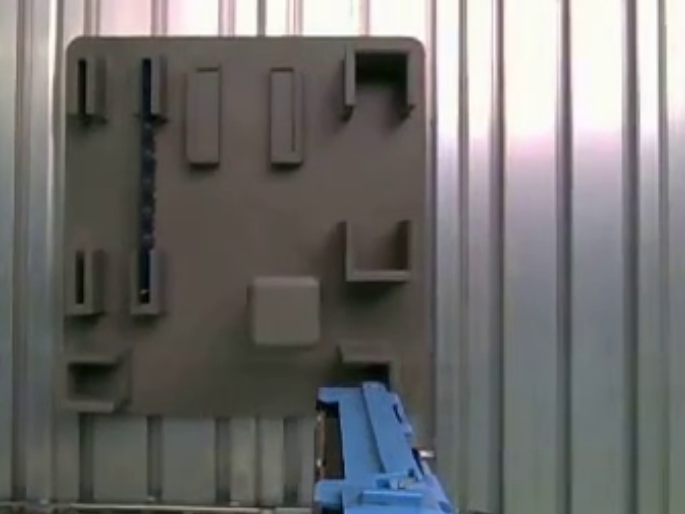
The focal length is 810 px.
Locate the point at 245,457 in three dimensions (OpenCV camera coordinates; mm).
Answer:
(-56, 116, 471)

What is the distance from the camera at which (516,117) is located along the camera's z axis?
474mm

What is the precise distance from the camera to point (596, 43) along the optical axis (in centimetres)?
47.5

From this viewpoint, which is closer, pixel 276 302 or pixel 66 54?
pixel 276 302

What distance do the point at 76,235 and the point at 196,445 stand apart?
0.457 ft

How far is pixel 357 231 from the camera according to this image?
0.461 meters

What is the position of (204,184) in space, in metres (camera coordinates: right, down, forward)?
(-0.079, -0.041, 0.458)

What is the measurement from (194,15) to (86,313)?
0.598 ft

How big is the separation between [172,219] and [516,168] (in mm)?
202

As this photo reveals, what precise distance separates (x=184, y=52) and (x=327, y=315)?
6.75 inches

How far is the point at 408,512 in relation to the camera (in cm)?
13.9

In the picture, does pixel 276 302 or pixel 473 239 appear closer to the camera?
pixel 276 302

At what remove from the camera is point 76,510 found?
44.5cm

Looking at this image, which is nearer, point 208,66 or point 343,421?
point 343,421

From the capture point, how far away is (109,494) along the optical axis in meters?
0.469

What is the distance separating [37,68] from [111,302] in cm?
14.5

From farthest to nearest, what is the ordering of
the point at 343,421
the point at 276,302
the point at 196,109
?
the point at 196,109, the point at 276,302, the point at 343,421

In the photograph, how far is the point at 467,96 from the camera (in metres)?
0.473

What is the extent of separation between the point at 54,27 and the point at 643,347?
394mm

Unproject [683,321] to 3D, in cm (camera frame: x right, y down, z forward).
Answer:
(20.1, 3.8, 47.7)

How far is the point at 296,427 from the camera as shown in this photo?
0.472m

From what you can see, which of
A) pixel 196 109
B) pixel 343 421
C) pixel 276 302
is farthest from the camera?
pixel 196 109

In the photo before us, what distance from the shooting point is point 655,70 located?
0.476 metres
